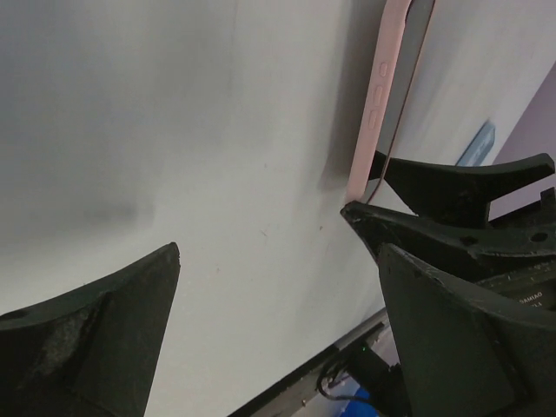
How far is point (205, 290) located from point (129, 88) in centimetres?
13.8
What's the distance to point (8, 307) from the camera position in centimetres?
13.4
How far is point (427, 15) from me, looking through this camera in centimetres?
23.2
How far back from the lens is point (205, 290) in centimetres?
22.1
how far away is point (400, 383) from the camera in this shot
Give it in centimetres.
54.9
